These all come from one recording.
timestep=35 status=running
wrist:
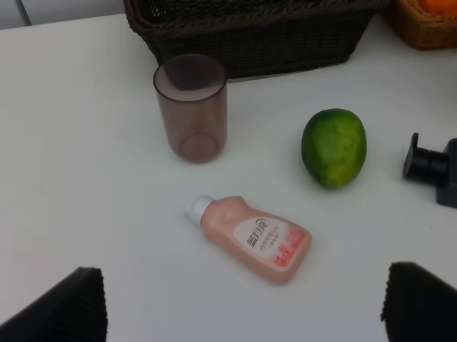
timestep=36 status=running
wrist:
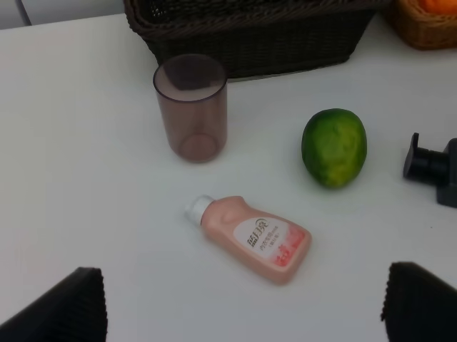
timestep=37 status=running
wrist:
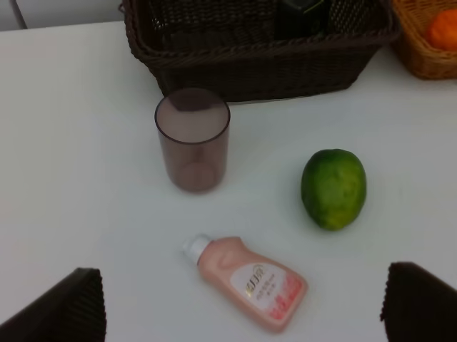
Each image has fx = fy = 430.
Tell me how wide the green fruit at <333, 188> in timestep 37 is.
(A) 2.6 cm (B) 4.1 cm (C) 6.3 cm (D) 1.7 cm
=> C
